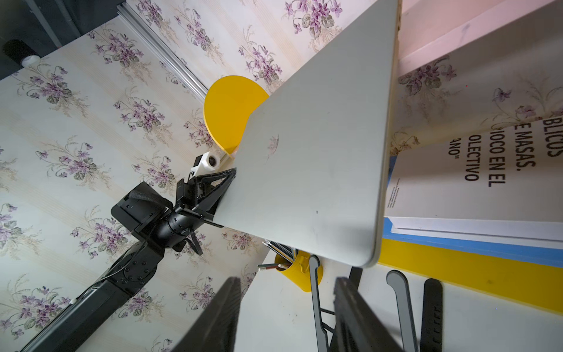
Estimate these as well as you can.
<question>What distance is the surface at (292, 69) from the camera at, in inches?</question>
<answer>20.7</answer>
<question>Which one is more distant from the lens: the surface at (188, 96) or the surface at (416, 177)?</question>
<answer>surface at (188, 96)</answer>
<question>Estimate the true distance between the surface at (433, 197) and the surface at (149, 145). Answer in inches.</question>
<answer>32.9</answer>
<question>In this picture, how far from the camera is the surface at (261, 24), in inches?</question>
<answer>18.9</answer>
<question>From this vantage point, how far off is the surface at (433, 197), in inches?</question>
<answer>11.7</answer>
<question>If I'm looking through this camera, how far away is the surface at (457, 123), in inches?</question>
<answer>15.7</answer>
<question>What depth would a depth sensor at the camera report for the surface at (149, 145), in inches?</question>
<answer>28.2</answer>
